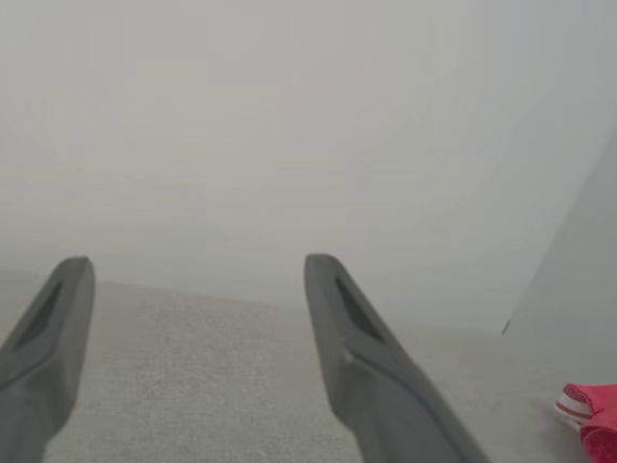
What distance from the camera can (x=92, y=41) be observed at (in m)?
0.398

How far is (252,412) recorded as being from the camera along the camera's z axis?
29.7cm

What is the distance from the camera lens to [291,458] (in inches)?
11.02

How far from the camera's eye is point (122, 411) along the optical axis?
273mm

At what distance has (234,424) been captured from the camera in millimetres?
287

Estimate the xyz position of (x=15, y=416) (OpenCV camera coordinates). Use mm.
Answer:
(-38, 25, 66)

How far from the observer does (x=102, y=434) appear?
0.257m

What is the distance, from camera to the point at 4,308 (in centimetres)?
31.6

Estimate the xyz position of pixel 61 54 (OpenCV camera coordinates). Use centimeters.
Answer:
(-19.8, -14.3, 39.6)

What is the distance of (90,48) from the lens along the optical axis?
400 millimetres

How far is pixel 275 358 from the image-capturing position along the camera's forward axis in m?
0.341
